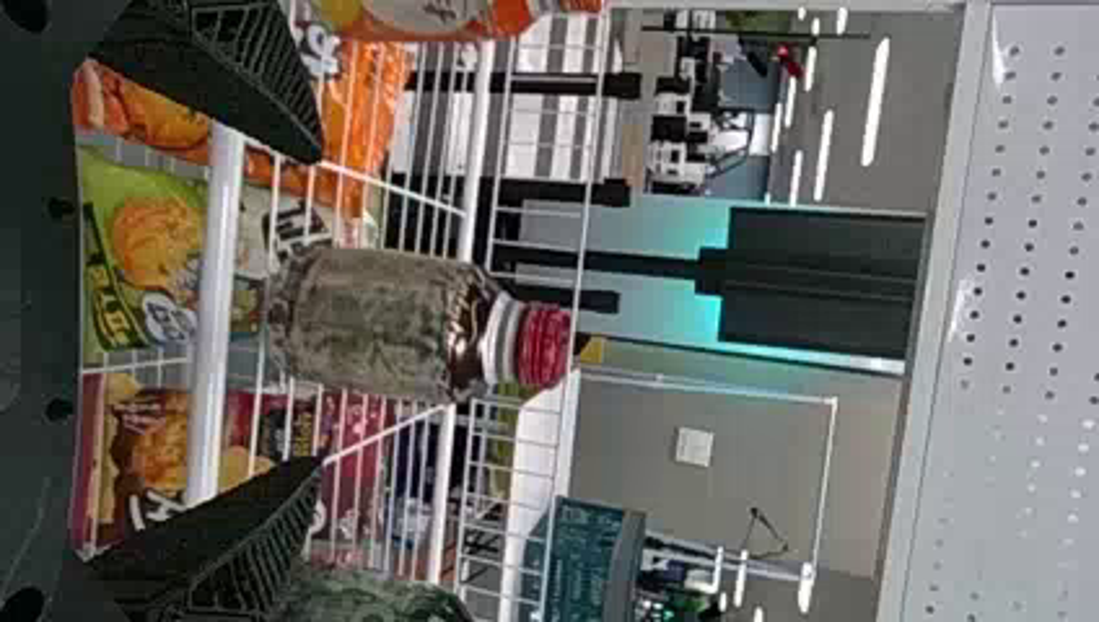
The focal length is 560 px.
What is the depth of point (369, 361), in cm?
23.1
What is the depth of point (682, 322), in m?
2.032
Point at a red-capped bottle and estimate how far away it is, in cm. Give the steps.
Position in the image: (416, 325)
Opposite edges: (268, 303), (572, 353)
Size in pixels = √((572 - 268)² + (353 - 303)²) = 308 px
Actual size ≈ 13.1 cm
Distance from the camera = focal length · actual size / size in pixels = 560 · 13.1 / 308 = 23.8 cm
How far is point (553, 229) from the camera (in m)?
2.218
